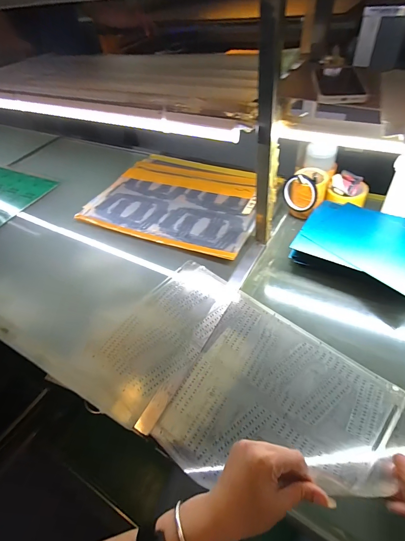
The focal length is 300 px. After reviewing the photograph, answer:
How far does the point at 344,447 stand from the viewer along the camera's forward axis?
1.391ft

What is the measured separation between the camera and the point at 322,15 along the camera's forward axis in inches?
23.47

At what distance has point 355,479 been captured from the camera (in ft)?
1.239

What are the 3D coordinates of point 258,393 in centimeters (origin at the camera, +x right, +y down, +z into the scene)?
(9.4, 20.8, 50.5)

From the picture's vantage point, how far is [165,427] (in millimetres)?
483

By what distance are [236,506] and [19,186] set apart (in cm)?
116.5

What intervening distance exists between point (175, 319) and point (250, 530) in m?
0.369

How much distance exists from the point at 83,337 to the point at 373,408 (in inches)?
21.15

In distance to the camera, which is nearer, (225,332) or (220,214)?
(225,332)

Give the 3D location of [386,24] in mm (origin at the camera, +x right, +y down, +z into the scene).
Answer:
(670, -895, 1091)

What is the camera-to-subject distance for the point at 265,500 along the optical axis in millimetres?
305

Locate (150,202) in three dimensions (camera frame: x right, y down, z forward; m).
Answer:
(-0.154, -0.201, 0.894)

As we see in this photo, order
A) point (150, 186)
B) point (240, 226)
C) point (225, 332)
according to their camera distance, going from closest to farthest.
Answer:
point (225, 332)
point (240, 226)
point (150, 186)

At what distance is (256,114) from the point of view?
531 mm

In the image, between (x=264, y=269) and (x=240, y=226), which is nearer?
(x=264, y=269)

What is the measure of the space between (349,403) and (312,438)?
0.283 ft

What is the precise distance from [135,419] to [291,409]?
258mm

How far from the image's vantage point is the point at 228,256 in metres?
0.715

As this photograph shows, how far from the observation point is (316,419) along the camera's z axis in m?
0.465

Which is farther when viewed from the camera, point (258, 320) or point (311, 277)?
point (311, 277)

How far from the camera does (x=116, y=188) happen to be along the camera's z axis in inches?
37.90

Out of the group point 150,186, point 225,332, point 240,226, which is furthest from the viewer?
point 150,186

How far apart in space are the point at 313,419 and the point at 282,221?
48.5 centimetres
